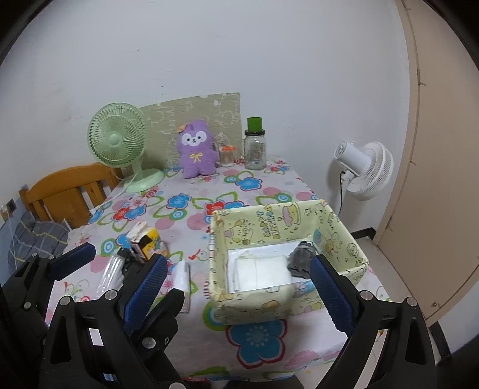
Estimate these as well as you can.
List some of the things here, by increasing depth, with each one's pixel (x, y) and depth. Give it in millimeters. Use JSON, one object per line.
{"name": "clear plastic package", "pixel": [112, 277], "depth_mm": 253}
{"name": "dark gray cloth", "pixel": [299, 260], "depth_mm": 260}
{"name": "white folded cloth", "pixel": [253, 272], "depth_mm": 262}
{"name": "yellow small box", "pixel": [145, 240], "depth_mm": 286}
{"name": "green desk fan", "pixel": [116, 134], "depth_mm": 431}
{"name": "glass jar", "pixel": [254, 143], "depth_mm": 606}
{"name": "purple plush toy", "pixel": [195, 141], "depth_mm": 613}
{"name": "white fan", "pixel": [369, 168], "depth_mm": 629}
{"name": "glass jar", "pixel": [226, 153], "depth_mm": 664}

